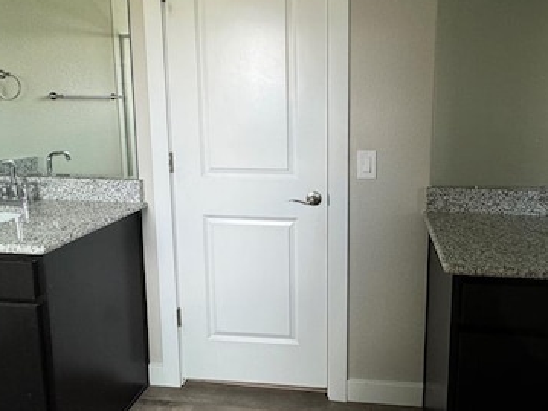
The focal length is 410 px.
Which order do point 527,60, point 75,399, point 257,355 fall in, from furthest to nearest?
1. point 257,355
2. point 75,399
3. point 527,60

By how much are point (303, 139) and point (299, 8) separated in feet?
1.89

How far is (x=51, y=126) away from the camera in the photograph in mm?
2145

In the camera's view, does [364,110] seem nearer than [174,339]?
Yes

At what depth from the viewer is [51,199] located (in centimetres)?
216

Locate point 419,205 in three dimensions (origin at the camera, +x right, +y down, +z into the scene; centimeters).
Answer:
(66, -1, 176)

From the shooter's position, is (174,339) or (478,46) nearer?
(478,46)

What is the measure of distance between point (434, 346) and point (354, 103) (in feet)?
3.49

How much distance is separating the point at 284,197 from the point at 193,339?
88 cm

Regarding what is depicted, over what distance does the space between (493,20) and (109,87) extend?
176cm

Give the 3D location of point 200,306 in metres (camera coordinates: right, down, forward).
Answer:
(-0.33, 0.47, 2.17)

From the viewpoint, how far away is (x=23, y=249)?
5.07 ft

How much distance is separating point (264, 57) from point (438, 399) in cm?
154

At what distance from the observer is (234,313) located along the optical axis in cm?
214

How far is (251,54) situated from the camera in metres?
1.78

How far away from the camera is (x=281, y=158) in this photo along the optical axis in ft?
6.13

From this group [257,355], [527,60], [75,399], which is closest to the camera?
[527,60]

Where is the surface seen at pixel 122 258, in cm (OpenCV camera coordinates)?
(-65, 22, 201)

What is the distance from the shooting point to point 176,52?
1.84 m

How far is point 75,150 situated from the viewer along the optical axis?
2.13 metres

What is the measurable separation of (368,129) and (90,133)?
52.7 inches

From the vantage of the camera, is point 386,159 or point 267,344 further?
point 267,344

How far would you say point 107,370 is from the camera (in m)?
1.98
